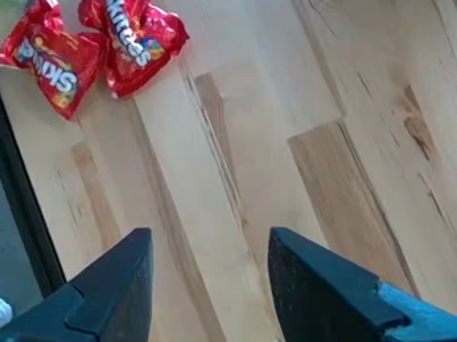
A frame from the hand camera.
In the direction the fingers point, how far is the shiny red candy packet at (145, 31) ahead of the jaws?
About 207 mm.
The shiny red candy packet at (145, 31): lateral and vertical shift needed to align the TCP?
32 mm left, 43 mm up.
